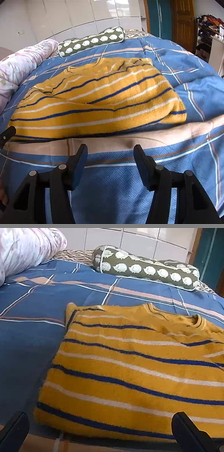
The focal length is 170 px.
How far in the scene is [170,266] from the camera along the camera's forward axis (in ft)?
1.92

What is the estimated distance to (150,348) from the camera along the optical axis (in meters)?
0.18

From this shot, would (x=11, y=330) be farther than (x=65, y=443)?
Yes

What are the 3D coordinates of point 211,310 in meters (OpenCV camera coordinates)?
(0.321, -0.105, 0.477)

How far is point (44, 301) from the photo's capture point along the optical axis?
325 millimetres

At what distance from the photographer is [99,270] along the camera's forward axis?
56.0cm

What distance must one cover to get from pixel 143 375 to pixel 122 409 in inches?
1.59

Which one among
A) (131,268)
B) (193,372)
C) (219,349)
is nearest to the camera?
(193,372)

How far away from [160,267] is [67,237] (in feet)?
5.71

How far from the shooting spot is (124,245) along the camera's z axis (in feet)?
6.12

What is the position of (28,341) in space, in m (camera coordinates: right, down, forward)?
(-0.115, 0.000, 0.212)

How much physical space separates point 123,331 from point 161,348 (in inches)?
1.96

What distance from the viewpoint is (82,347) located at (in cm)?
17.3

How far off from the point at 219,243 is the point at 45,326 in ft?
11.80

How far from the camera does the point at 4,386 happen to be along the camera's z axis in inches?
5.79

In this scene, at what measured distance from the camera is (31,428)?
118 millimetres

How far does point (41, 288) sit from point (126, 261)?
0.30m

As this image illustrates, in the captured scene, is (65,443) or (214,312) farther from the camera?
(214,312)

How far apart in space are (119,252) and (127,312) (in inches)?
12.81

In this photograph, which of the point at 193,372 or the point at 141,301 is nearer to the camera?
the point at 193,372

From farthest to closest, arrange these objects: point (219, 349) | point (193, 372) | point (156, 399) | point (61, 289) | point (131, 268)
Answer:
point (131, 268) > point (61, 289) > point (219, 349) > point (193, 372) > point (156, 399)

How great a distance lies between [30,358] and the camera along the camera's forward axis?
189 mm

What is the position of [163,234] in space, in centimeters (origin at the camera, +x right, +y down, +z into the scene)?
(65.5, -135.3, 175.8)
